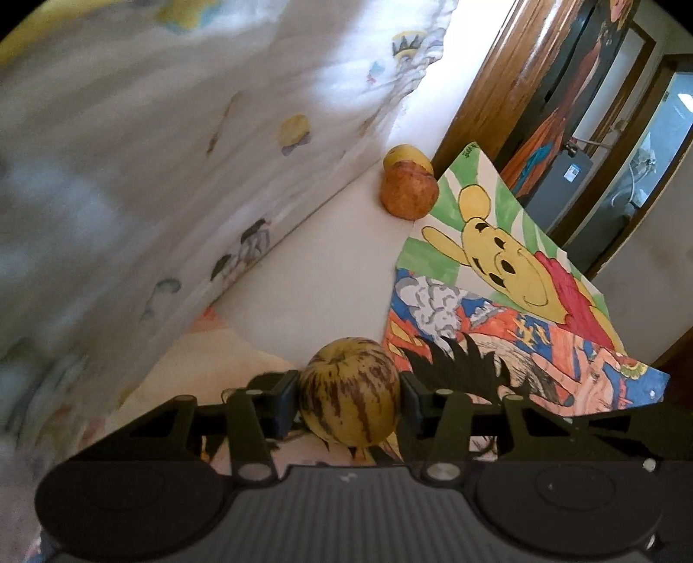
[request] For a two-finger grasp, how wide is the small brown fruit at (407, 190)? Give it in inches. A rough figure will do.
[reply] 2
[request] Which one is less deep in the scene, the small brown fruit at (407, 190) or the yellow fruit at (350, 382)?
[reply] yellow fruit
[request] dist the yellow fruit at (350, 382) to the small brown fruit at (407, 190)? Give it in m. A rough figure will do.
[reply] 0.24
